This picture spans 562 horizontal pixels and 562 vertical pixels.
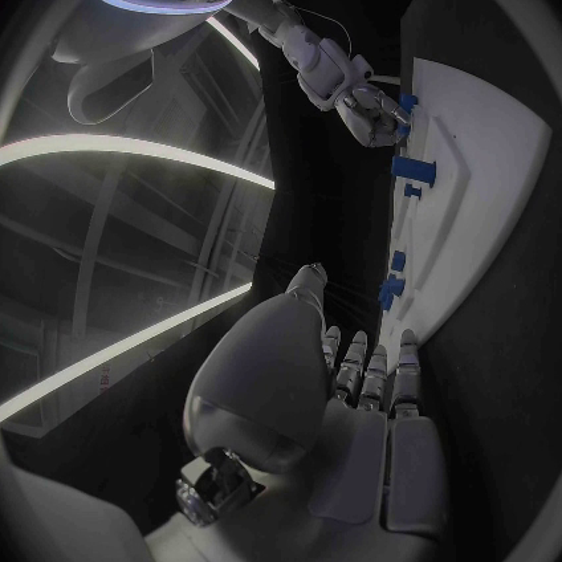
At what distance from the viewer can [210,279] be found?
8.238ft

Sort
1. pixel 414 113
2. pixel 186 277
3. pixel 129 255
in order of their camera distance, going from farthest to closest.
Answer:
pixel 186 277 > pixel 129 255 > pixel 414 113

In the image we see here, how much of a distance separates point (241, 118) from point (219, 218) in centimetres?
159.9

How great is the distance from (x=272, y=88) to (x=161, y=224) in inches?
68.51

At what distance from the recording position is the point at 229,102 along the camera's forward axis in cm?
238.2

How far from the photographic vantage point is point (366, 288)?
3.730ft

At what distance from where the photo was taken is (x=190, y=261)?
234.9 cm

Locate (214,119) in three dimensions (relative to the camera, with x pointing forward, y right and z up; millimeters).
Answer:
(2283, -1060, 2006)

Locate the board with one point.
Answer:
(480, 167)

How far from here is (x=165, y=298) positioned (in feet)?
7.030

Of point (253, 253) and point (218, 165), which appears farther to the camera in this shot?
point (253, 253)

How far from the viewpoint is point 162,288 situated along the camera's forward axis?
2090 millimetres

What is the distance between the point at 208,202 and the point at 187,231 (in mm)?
480

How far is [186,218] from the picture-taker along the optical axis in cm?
220.8

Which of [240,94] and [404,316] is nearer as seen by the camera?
[404,316]

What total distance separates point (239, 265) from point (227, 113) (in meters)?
2.064

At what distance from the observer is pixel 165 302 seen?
2152 mm

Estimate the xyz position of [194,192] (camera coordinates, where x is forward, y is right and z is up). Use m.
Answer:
(2.224, -1.205, 0.977)
